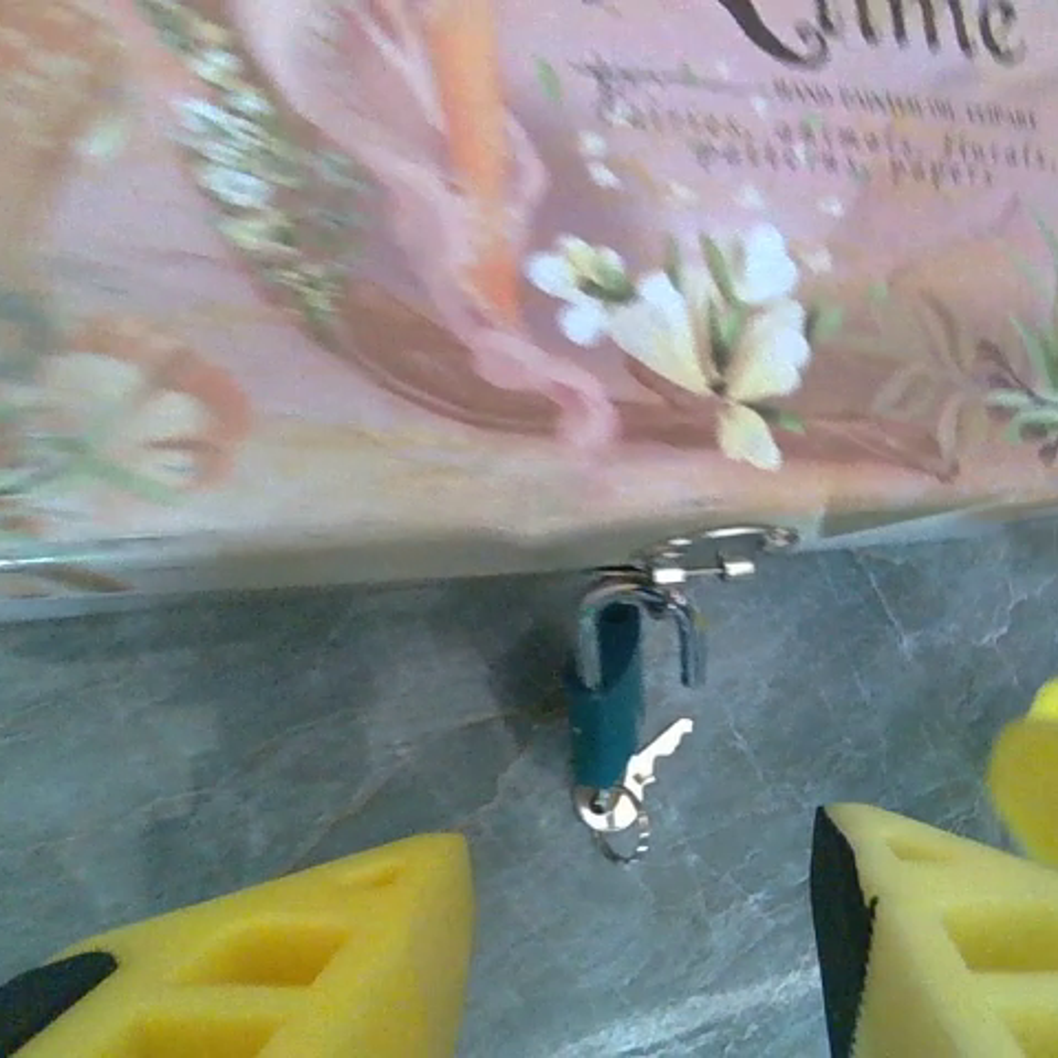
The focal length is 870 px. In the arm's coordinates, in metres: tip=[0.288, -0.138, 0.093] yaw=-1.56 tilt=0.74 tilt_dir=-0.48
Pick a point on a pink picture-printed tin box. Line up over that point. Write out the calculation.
Pink picture-printed tin box: pixel (322, 287)
Going straight down, the gripper lands at: (477, 781)
Error right in the picture ~ -0.035 m
Error up in the picture ~ 0.058 m
Picture right, in the arm's axes = (cos(yaw), sin(yaw)) = (cos(-1.56), sin(-1.56)) = (0.011, -1.000)
Picture up, in the arm's axes = (-sin(yaw), cos(yaw)) = (1.000, 0.011)
Move = error right * picture right + error up * picture up = -0.035 * (0.011, -1.000) + 0.058 * (1.000, 0.011) = (0.058, 0.036) m
Goal = tip + move = (0.288, -0.138) + (0.058, 0.036) = (0.346, -0.102) m
Distance to move = sqrt(0.058**2 + 0.036**2) = 0.068 m
Lined up already (within 0.02 m)? 0.068 >= 0.02, so no
